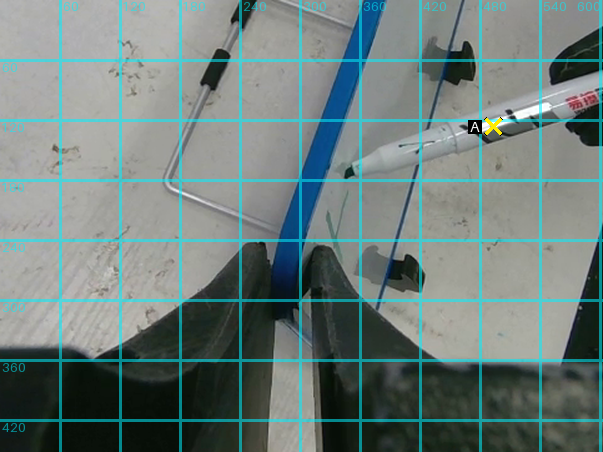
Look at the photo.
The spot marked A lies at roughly six inches from the camera.
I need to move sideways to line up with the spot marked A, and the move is two inches to the right.
